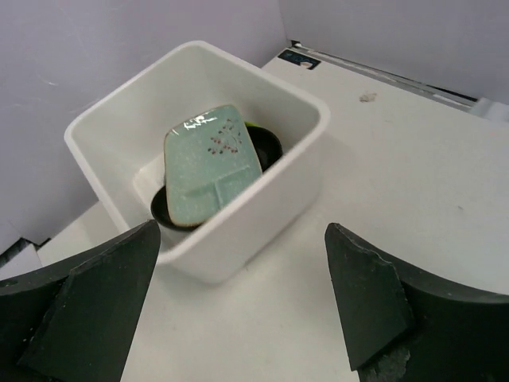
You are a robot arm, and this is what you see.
- pale mint rounded rectangular plate (x, y): (211, 163)
- white plastic bin in view: YES
